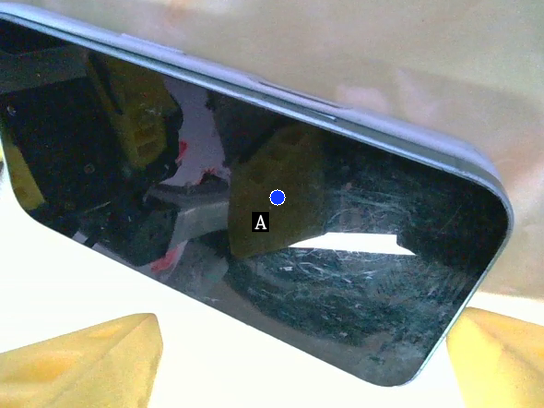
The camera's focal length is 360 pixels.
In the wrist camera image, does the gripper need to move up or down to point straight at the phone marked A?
Up.
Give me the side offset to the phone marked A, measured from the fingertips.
Left by 0.007 meters.
